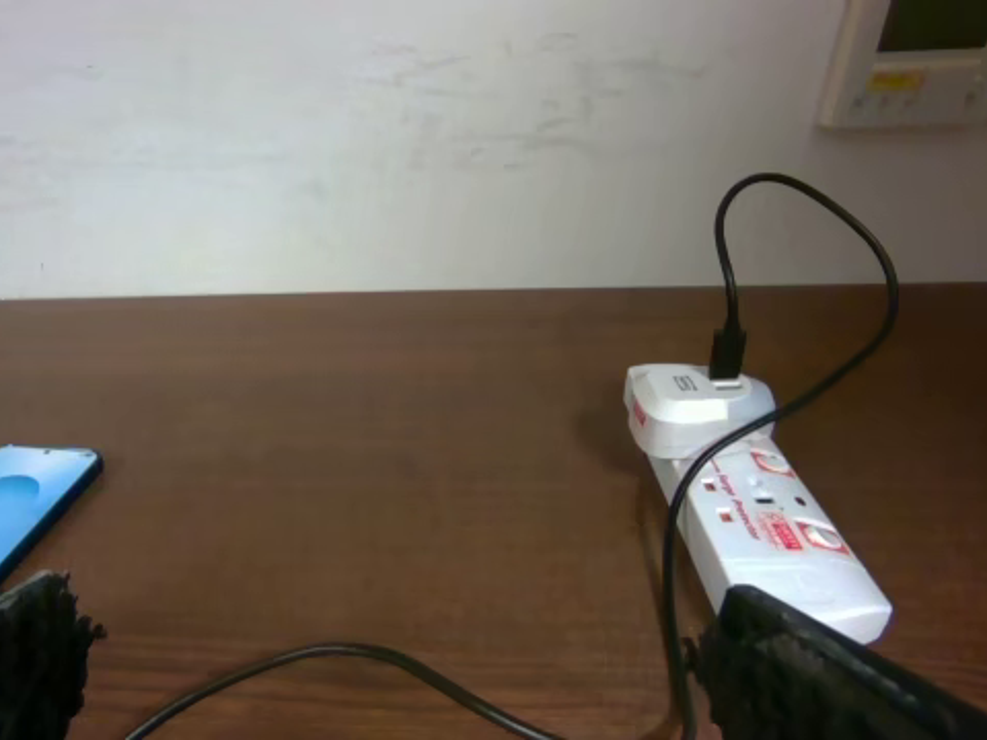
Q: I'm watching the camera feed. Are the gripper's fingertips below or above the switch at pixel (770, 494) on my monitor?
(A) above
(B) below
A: (B) below
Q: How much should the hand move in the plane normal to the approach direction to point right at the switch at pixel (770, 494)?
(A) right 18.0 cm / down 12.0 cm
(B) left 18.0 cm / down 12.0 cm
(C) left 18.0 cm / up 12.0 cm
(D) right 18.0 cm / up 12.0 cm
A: (A) right 18.0 cm / down 12.0 cm
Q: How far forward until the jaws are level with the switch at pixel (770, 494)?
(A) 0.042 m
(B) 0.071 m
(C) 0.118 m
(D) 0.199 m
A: (D) 0.199 m
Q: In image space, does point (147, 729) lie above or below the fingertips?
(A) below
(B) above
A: (A) below
